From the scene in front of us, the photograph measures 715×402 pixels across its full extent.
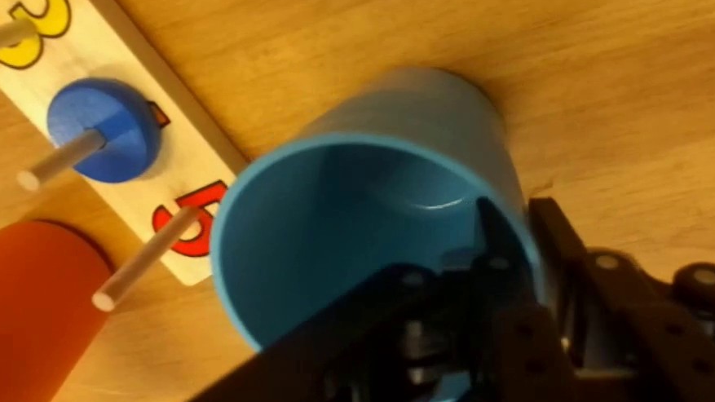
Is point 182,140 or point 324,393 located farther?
point 182,140

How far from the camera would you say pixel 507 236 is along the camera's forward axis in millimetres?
139

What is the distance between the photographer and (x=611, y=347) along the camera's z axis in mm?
108

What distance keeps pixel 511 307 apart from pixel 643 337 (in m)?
0.02

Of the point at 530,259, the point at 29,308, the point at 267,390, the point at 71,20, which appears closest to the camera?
the point at 267,390

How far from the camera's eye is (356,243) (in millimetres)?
204

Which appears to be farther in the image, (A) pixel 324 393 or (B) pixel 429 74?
(B) pixel 429 74

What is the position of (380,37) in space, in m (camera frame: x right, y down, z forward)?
(0.008, -0.054, 0.197)

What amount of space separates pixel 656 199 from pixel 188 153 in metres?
0.17

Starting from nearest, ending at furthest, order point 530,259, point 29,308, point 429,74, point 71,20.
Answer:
point 530,259
point 429,74
point 71,20
point 29,308

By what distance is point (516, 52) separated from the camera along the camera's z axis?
18.8cm

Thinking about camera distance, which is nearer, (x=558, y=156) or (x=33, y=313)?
(x=558, y=156)

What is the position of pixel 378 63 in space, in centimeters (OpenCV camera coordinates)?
(0.7, -4.7, 20.1)

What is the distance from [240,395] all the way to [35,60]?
177 millimetres

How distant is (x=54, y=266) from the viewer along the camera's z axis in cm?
25.1

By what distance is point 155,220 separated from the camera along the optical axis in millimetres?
243

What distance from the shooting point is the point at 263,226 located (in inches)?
6.43

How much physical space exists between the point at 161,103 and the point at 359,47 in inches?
2.87

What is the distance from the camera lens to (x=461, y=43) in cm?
19.1

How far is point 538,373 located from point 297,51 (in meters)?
0.15

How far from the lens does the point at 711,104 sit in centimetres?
18.0

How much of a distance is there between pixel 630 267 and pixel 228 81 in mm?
152

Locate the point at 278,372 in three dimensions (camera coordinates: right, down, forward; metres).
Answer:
(-0.012, 0.026, 0.095)
